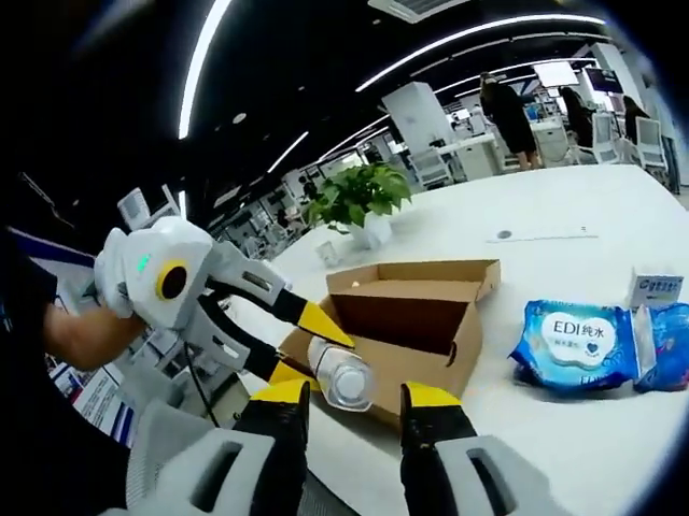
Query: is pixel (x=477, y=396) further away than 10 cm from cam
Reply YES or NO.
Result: YES
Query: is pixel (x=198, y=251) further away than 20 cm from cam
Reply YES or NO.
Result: NO
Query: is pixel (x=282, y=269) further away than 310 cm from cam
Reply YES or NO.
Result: NO
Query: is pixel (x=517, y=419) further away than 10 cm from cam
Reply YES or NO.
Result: YES
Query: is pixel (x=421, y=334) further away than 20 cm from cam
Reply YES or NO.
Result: YES
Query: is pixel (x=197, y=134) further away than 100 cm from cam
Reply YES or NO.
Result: YES
